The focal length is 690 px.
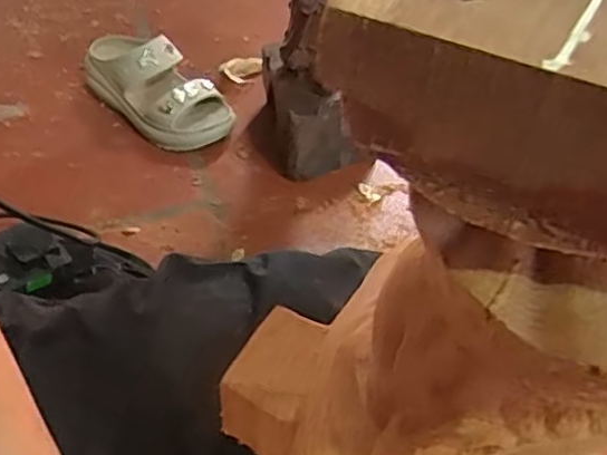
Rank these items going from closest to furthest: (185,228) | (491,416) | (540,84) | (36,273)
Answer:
(540,84)
(491,416)
(36,273)
(185,228)

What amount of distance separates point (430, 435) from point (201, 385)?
0.292 m

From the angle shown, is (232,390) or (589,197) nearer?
(589,197)

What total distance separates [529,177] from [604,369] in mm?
34

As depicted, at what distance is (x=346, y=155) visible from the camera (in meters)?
0.861

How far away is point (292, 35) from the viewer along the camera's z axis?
770 millimetres

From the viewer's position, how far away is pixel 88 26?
1.066 meters

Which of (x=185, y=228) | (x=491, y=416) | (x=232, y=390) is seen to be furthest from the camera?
(x=185, y=228)

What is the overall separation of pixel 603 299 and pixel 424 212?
3.5 cm

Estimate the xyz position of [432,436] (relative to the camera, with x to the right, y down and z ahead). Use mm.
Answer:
(31, 51, 178)

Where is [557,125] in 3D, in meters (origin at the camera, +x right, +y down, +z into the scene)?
(0.039, -0.016, 0.112)

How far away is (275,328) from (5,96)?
83.4 cm

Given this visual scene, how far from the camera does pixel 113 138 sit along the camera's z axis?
895 mm

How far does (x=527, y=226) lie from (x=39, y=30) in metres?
1.099

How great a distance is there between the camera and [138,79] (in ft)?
2.863

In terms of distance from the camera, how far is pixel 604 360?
12.5 cm

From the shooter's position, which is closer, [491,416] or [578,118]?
[578,118]

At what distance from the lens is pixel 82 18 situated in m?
1.091

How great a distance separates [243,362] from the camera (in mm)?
260

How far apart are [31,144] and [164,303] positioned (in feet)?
1.607

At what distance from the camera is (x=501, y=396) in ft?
0.521

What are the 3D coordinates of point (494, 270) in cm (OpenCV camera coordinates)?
(3.5, 0.8, 13.7)
